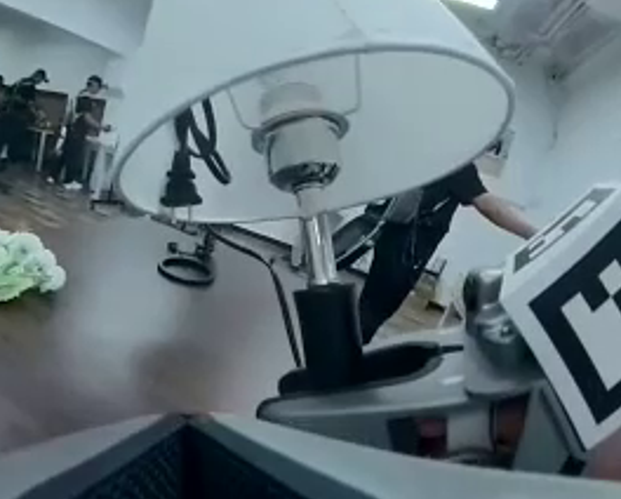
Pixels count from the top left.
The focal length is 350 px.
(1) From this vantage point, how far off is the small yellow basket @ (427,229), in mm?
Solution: This photo doesn't show any small yellow basket.
(2) what's the real distance the spot at (57,168) to the spot at (415,474)
Give it in mm.
Solution: The distance is about 5054 mm.
